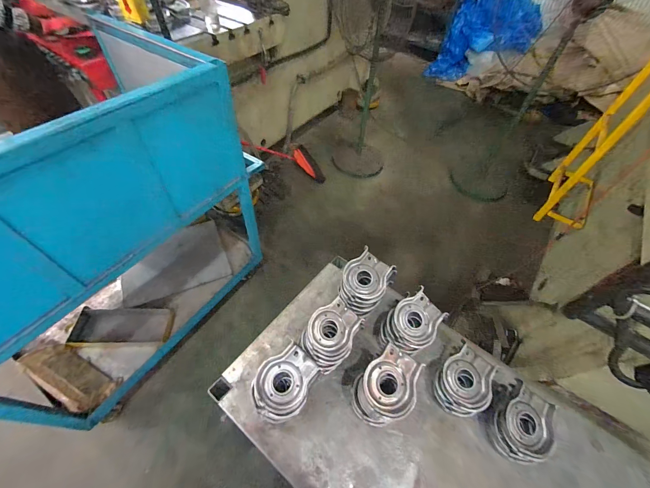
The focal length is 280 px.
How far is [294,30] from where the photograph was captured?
172.5 centimetres

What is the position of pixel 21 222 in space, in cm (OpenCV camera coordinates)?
(-65.9, -4.7, 61.3)

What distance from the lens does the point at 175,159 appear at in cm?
84.8

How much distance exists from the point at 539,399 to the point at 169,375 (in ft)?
4.668

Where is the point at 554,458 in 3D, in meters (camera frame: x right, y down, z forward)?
(0.459, 0.428, 0.561)

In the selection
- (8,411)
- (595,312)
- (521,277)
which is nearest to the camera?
(595,312)

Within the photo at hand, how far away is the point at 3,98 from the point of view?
1.206 m

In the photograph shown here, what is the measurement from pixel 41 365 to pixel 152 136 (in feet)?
3.613

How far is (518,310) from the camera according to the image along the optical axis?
1.315m

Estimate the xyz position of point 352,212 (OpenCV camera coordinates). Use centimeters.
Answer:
(20.4, -23.0, 206.1)

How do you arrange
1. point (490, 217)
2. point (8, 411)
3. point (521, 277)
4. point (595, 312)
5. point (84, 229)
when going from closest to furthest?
point (595, 312) → point (84, 229) → point (8, 411) → point (521, 277) → point (490, 217)

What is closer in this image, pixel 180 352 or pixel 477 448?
pixel 477 448

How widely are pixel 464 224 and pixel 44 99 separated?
229.5 centimetres

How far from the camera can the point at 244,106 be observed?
1.742 meters

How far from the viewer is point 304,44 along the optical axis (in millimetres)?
1866

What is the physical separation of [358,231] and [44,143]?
67.16 inches

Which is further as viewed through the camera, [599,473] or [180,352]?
[180,352]

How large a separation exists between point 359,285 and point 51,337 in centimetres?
140.1

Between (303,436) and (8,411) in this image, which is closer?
(303,436)

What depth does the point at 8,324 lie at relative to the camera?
0.684 metres

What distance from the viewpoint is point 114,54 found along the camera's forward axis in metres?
1.047

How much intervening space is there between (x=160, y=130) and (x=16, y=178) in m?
0.318

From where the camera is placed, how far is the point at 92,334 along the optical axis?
4.090 ft
